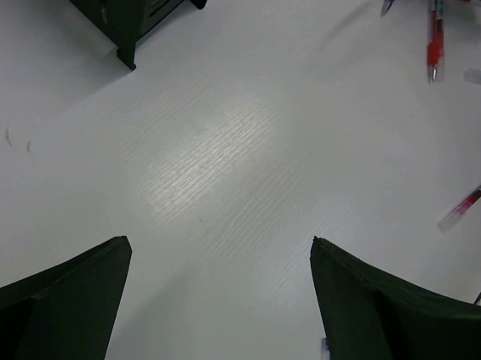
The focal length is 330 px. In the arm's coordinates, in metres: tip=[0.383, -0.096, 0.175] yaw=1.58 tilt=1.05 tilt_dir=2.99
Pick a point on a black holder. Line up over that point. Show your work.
Black holder: at (125, 20)
Spot straight below the gripper: (175, 252)
Error right in the image ≈ -0.049 m
Error up in the image ≈ 0.174 m
Image right, in the arm's axes = (cos(yaw), sin(yaw)) = (cos(1.58), sin(1.58)) = (-0.009, 1.000)
Image up, in the arm's axes = (-sin(yaw), cos(yaw)) = (-1.000, -0.009)
Move = error right × image right + error up × image up = -0.049 × (-0.009, 1.000) + 0.174 × (-1.000, -0.009) = (-0.174, -0.051) m
New position = tip + move = (0.383, -0.096) + (-0.174, -0.051) = (0.209, -0.147) m
Length of the move = √((-0.174)² + (-0.051)²) = 0.181 m
Lined up before the move (within 0.02 m)? 0.181 ≥ 0.02, so no
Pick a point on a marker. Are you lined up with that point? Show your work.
Marker: at (455, 216)
Spot straight below the gripper: (175, 252)
Error right in the image ≈ 0.358 m
Error up in the image ≈ 0.043 m
Image right, in the arm's axes = (cos(yaw), sin(yaw)) = (cos(1.58), sin(1.58)) = (-0.009, 1.000)
Image up, in the arm's axes = (-sin(yaw), cos(yaw)) = (-1.000, -0.009)
Move = error right × image right + error up × image up = 0.358 × (-0.009, 1.000) + 0.043 × (-1.000, -0.009) = (-0.046, 0.358) m
New position = tip + move = (0.383, -0.096) + (-0.046, 0.358) = (0.337, 0.262) m
Length of the move = √((-0.046)² + 0.358²) = 0.361 m
Lined up (within 0.02 m)? 0.361 ≥ 0.02, so no
